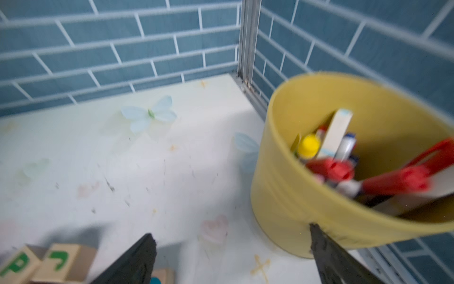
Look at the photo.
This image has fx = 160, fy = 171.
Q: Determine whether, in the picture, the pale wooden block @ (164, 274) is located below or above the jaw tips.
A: below
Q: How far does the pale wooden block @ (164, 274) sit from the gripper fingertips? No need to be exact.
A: 11 centimetres
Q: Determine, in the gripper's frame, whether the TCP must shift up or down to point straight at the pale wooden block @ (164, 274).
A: down
